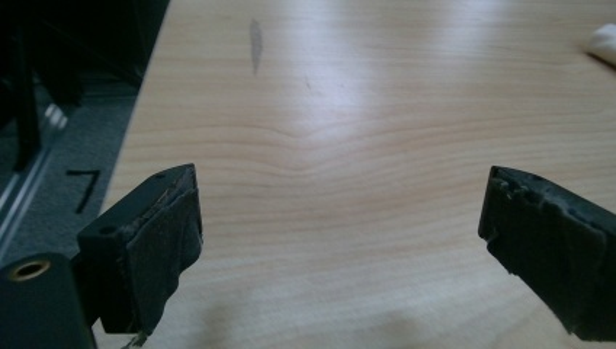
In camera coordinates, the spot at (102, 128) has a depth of 107.0 centimeters.
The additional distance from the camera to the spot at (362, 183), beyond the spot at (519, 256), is 7.7 centimeters.
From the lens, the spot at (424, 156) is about 17.3 centimeters away.
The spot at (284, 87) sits 20.6 centimeters from the camera.
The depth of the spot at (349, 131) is 18.2 centimeters.
